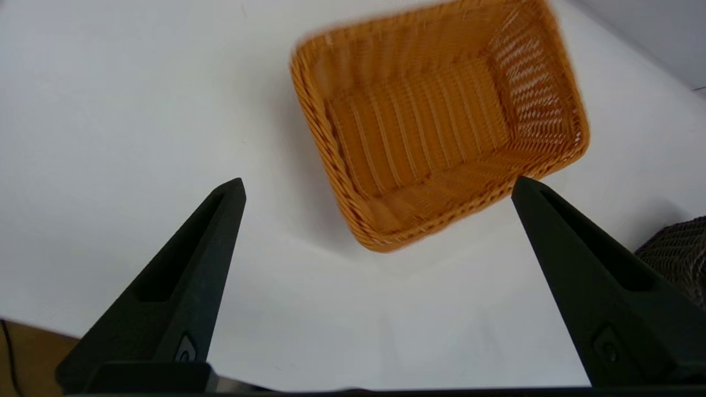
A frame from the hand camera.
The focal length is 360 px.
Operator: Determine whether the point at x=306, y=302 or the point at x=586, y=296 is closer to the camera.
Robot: the point at x=586, y=296
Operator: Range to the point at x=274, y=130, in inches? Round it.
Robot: 15 inches
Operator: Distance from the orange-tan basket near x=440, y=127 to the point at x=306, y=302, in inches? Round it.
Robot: 10 inches
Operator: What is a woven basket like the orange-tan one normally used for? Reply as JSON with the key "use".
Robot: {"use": "holding or storing small items"}
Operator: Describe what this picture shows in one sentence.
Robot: An empty orange-tan woven basket sits on a white surface between two black gripper fingers, with part of a dark woven object at the right edge.
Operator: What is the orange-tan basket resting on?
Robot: The orange-tan basket is resting on a white surface.
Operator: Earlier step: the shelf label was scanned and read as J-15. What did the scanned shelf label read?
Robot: The shelf label read J-15.
